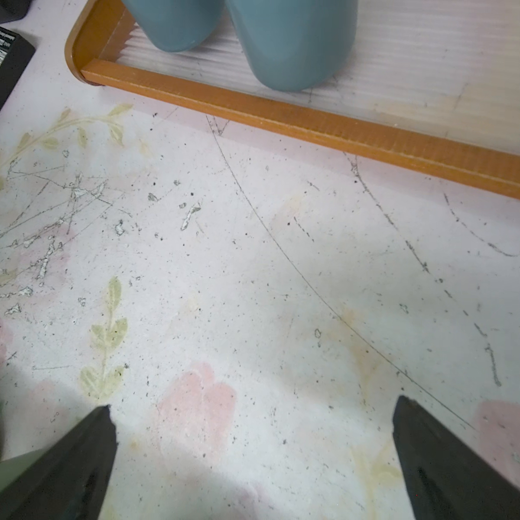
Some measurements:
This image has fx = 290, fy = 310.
Quick one: fingertip distance to the blue canister located at <294, 35>? Answer: 17.5cm
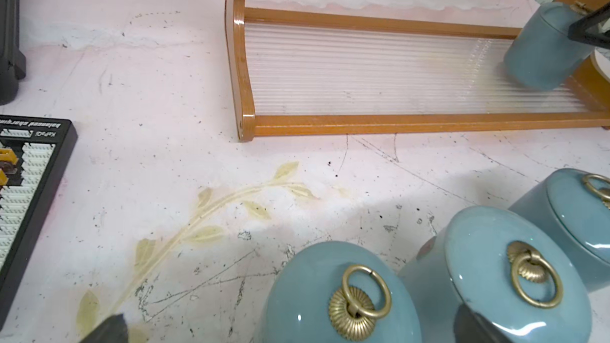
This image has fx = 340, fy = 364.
Quick one: fingertip distance to the pale blue tea canister located at <338, 328>? Answer: 5.9cm
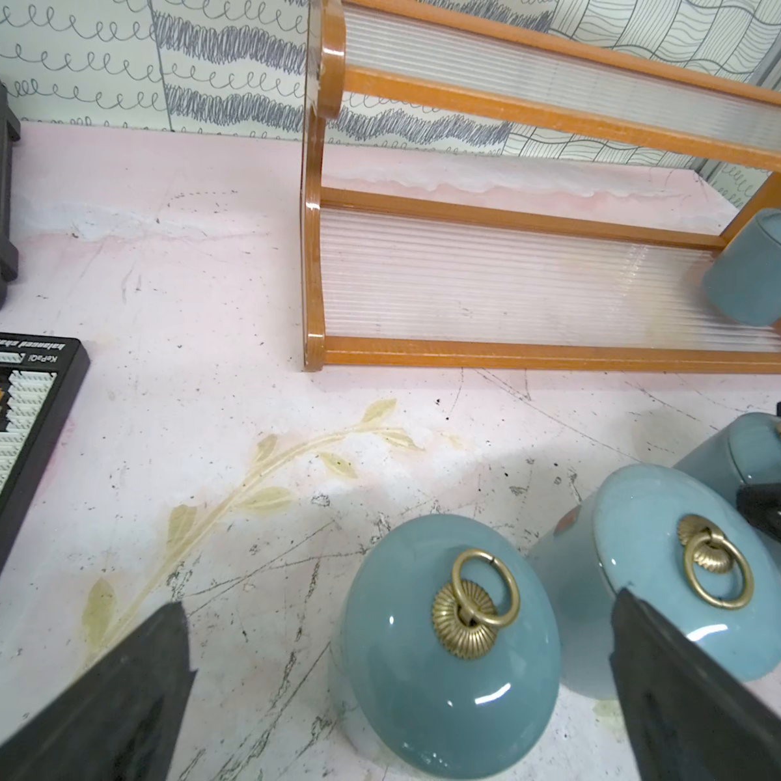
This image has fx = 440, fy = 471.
Quick one: fingertip distance to the pale blue tea canister located at <444, 649>? Answer: 4.8cm
